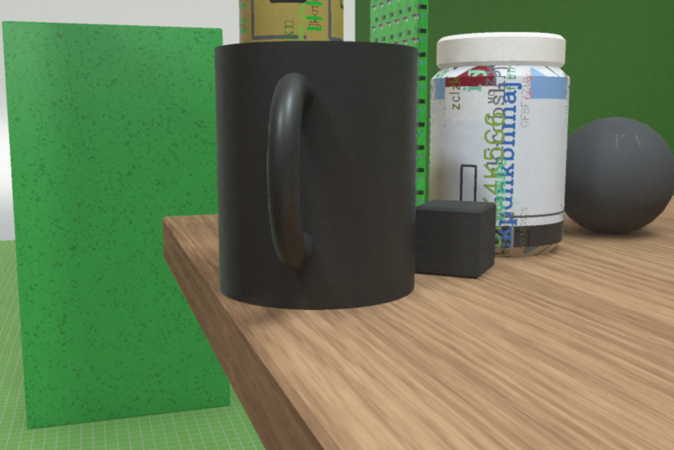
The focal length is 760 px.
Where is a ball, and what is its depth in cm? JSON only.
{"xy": [617, 176], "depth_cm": 40.4}
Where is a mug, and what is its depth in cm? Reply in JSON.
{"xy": [335, 172], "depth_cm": 26.5}
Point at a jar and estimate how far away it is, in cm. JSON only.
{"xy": [503, 133], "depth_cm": 35.5}
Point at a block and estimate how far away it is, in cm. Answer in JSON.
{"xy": [455, 238], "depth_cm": 32.2}
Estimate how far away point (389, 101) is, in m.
0.27
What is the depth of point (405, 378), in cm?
20.2
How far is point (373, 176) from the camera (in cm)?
27.1
